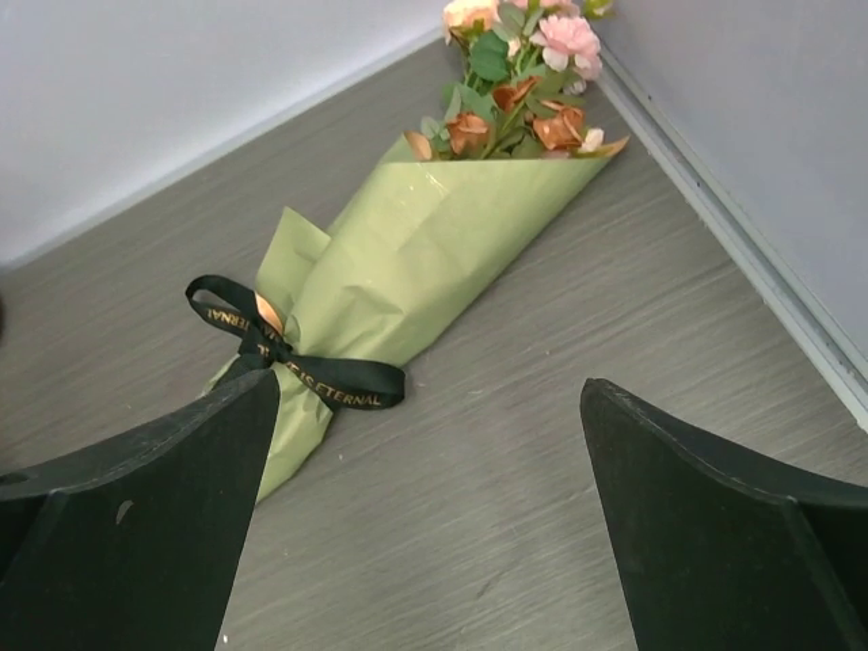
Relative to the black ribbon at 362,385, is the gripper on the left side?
No
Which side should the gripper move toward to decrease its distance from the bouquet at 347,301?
Left
